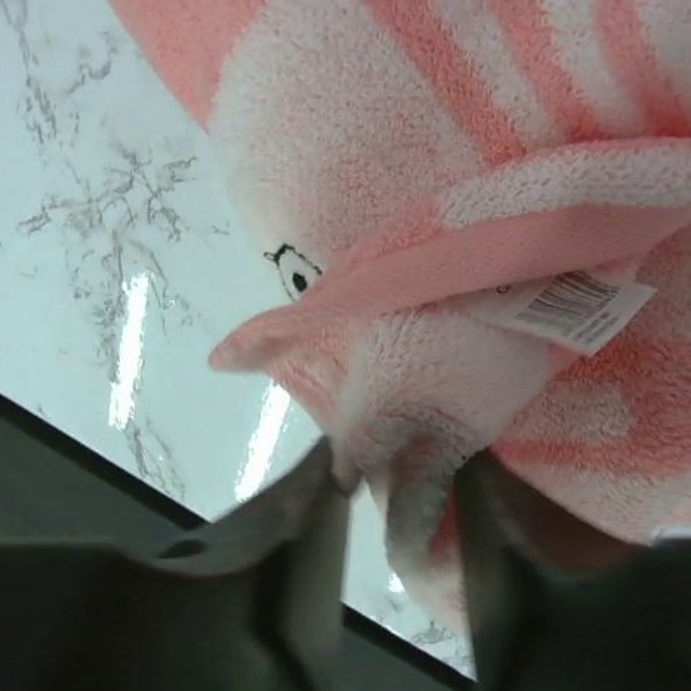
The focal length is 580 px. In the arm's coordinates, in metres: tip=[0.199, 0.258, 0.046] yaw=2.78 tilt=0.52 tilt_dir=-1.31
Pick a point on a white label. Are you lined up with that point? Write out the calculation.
White label: at (577, 309)
Where the gripper would land: (401, 437)
Error right in the image: about 0.040 m
Error up in the image: about 0.040 m
Image right, in the arm's axes = (cos(yaw), sin(yaw)) = (cos(2.78), sin(2.78)) = (-0.935, 0.354)
Image up, in the arm's axes = (-sin(yaw), cos(yaw)) = (-0.354, -0.935)
Move = error right * image right + error up * image up = 0.040 * (-0.935, 0.354) + 0.040 * (-0.354, -0.935) = (-0.052, -0.023) m
New position = tip + move = (0.199, 0.258) + (-0.052, -0.023) = (0.147, 0.235) m
Length of the move = sqrt((-0.052)^2 + (-0.023)^2) = 0.057 m
Lined up (within 0.02 m)? 0.057 >= 0.02, so no
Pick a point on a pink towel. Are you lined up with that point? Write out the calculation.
Pink towel: at (472, 181)
Where the gripper would land: (401, 437)
Error right in the image: about 0.016 m
Error up in the image: about 0.065 m
Image right, in the arm's axes = (cos(yaw), sin(yaw)) = (cos(2.78), sin(2.78)) = (-0.935, 0.354)
Image up, in the arm's axes = (-sin(yaw), cos(yaw)) = (-0.354, -0.935)
Move = error right * image right + error up * image up = 0.016 * (-0.935, 0.354) + 0.065 * (-0.354, -0.935) = (-0.038, -0.055) m
New position = tip + move = (0.199, 0.258) + (-0.038, -0.055) = (0.161, 0.203) m
Length of the move = sqrt((-0.038)^2 + (-0.055)^2) = 0.067 m
Lined up (within 0.02 m)? 0.067 >= 0.02, so no
